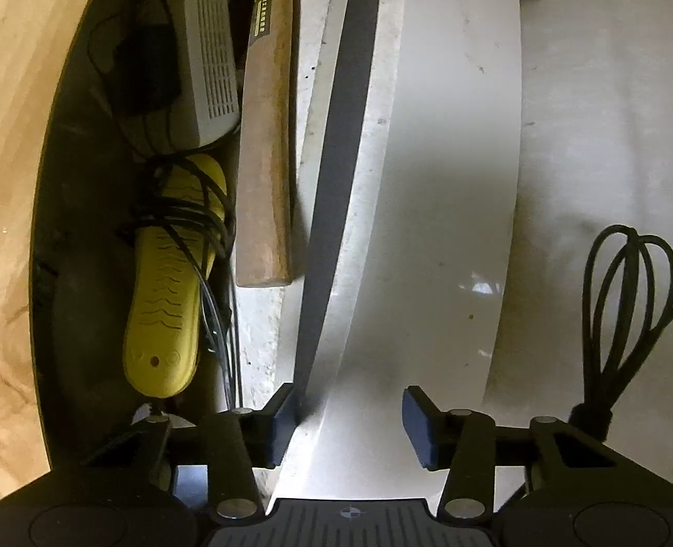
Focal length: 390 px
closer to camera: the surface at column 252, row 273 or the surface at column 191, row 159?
surface at column 252, row 273
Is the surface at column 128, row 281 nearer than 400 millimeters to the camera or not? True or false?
true
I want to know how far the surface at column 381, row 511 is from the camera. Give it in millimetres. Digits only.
57
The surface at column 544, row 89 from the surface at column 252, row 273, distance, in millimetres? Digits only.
280
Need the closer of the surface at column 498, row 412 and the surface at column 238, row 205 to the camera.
surface at column 238, row 205
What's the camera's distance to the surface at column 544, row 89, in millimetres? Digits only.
265
